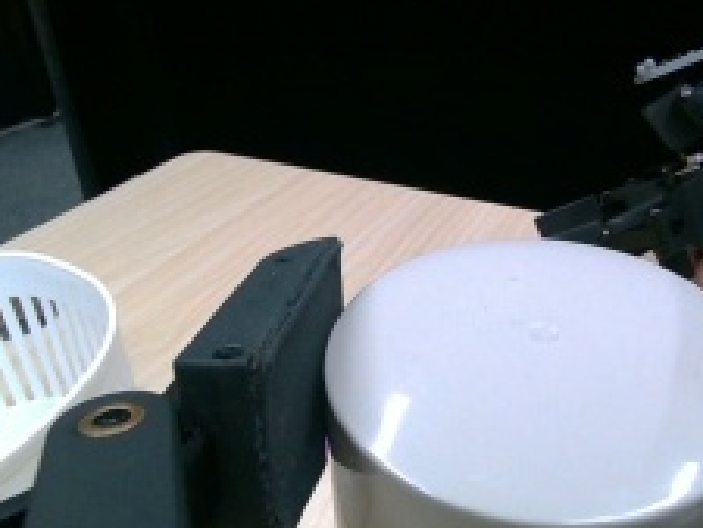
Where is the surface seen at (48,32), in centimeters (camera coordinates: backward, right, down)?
(-129.4, -52.0, -40.7)

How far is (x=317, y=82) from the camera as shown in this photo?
4.345ft

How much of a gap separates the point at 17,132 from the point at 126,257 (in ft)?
7.764

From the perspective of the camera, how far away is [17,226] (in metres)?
1.965

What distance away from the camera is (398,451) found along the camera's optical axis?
0.209ft

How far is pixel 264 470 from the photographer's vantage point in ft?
0.242

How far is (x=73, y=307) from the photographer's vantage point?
0.924 ft

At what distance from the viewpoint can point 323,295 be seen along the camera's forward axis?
0.091m

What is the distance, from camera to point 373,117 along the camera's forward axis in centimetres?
128.9

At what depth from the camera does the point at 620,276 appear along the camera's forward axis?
0.083 m

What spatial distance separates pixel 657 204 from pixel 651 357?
0.248 meters

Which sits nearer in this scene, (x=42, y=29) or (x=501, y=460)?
(x=501, y=460)

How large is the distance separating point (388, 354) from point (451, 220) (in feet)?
1.433

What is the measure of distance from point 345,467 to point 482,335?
20mm

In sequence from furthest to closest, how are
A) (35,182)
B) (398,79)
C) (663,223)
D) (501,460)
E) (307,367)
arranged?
1. (35,182)
2. (398,79)
3. (663,223)
4. (307,367)
5. (501,460)

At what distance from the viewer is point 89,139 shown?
1410 millimetres

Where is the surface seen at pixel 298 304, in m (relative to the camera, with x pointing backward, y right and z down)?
(-0.082, -0.006, 0.005)

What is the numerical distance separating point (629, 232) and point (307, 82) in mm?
1118

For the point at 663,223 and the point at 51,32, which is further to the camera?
the point at 51,32

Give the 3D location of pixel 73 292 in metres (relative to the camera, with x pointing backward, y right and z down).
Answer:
(-0.276, -0.102, 0.010)

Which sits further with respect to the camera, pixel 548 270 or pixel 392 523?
pixel 548 270

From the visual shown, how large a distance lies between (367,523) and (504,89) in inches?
43.69

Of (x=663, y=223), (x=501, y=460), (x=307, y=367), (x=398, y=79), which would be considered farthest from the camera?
(x=398, y=79)
